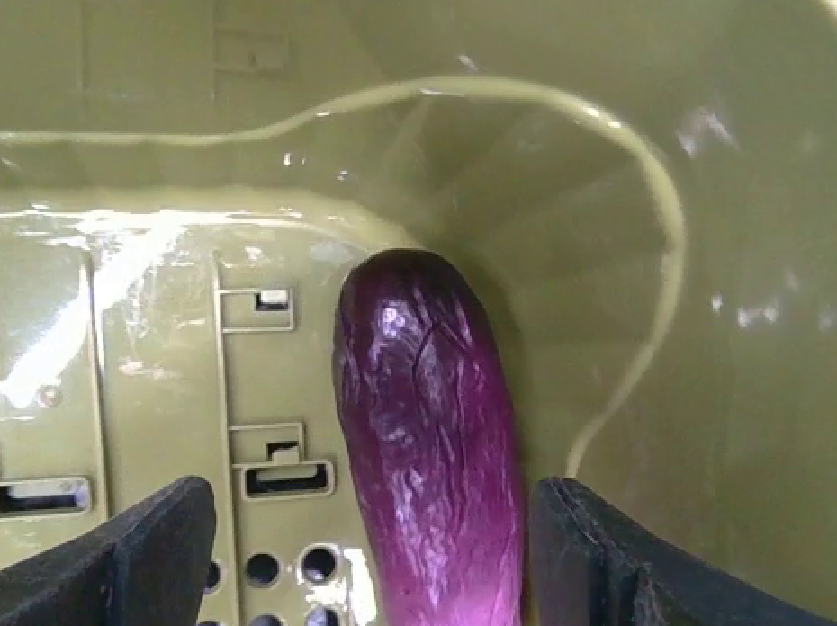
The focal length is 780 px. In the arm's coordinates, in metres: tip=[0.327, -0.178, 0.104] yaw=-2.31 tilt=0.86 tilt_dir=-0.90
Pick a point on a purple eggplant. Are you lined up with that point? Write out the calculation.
Purple eggplant: pixel (425, 402)
Spot straight below the gripper: (343, 467)
Error right in the picture ≈ 0.016 m
Error up in the picture ≈ 0.016 m
Picture right, in the arm's axes = (cos(yaw), sin(yaw)) = (cos(-2.31), sin(-2.31)) = (-0.674, -0.739)
Picture up, in the arm's axes = (-sin(yaw), cos(yaw)) = (0.739, -0.674)
Move = error right × picture right + error up × picture up = 0.016 × (-0.674, -0.739) + 0.016 × (0.739, -0.674) = (0.001, -0.023) m
Goal = tip + move = (0.327, -0.178) + (0.001, -0.023) = (0.328, -0.201) m
Length of the move = √(0.001² + (-0.023)²) = 0.023 m
Lined up (within 0.02 m)? 0.023 ≥ 0.02, so no
